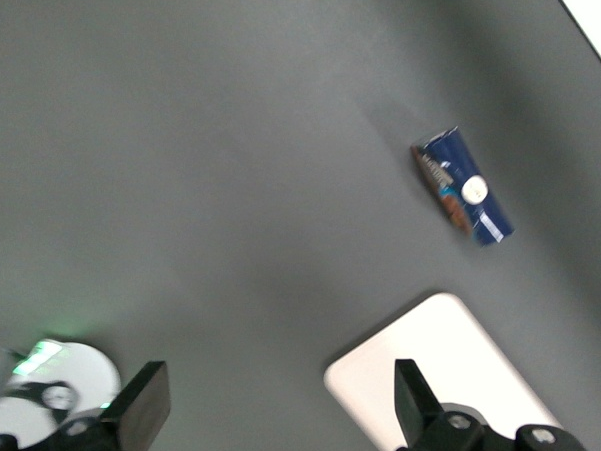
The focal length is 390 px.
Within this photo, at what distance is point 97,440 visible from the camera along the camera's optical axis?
0.319 feet

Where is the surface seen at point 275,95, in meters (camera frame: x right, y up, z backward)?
(-0.033, 0.174, -0.526)

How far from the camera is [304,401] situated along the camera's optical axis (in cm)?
60.0

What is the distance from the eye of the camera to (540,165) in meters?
0.519

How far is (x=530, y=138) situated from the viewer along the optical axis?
1.686ft

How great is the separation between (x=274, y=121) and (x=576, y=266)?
471 mm

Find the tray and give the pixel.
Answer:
[454,361]

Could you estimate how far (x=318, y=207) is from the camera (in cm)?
54.8

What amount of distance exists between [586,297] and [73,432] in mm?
647

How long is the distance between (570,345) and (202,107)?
627 mm

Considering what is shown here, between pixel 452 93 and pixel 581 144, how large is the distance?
18.7 centimetres

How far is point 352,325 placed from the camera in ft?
1.886

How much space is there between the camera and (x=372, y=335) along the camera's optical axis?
1.899 feet

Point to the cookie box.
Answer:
[463, 187]

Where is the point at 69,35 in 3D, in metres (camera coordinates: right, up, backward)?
(-0.312, 0.257, -0.534)

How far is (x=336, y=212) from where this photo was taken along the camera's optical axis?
54.8 cm
